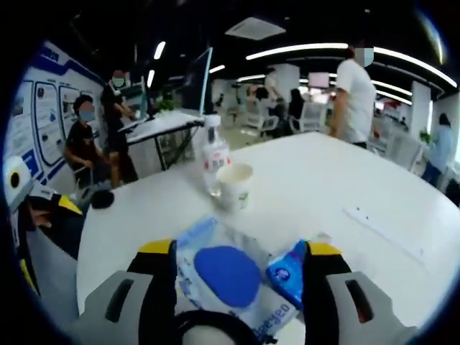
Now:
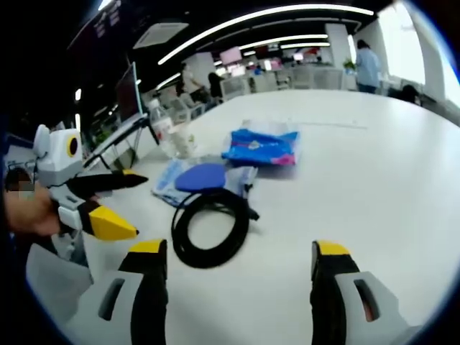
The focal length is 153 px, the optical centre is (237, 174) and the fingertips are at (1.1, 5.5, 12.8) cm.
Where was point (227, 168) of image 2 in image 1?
[264, 282]
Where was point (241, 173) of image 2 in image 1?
[277, 308]
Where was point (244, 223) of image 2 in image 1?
out of view
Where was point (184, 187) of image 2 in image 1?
[205, 274]
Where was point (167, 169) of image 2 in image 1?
[196, 224]
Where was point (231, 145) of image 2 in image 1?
[282, 257]
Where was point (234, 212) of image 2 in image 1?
out of view
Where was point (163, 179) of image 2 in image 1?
[186, 236]
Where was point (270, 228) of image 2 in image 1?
out of view
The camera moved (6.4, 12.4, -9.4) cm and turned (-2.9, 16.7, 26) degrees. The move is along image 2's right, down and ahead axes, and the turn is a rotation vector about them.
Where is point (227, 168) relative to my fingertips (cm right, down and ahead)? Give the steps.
In image 1: (264, 282)
Lens distortion: too large to triangulate
Depth ≈ 27.4 cm
Right of the camera ≈ -1.7 cm
Down from the camera ≈ -1.2 cm
Offset = (right, down, depth) − fingertips = (-1.7, -1.2, 27.4) − (1.1, 5.5, 12.8) = (-2.8, -6.7, 14.6) cm
Would the fingertips close on that exact spot? no
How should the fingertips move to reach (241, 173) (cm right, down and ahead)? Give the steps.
In image 1: (277, 308)
Lens distortion: too large to triangulate
Depth ≈ 24.1 cm
Right of the camera = (x − centre x) × depth ÷ focal length = (241 − 237) × 24.1 ÷ 153 = 0.6 cm
Down from the camera = (y − centre y) × depth ÷ focal length = (173 − 174) × 24.1 ÷ 153 = -0.2 cm
Offset = (right, down, depth) − fingertips = (0.6, -0.2, 24.1) − (1.1, 5.5, 12.8) = (-0.5, -5.7, 11.3) cm
Would the fingertips close on that exact spot? no
